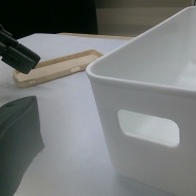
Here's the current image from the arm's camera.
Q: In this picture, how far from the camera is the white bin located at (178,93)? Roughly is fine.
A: 11 cm.
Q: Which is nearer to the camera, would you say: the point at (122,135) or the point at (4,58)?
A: The point at (122,135).
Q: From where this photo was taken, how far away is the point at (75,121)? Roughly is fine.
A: 28 cm.
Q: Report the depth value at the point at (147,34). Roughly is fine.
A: 22 cm.
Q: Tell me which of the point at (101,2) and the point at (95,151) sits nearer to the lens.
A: The point at (95,151).
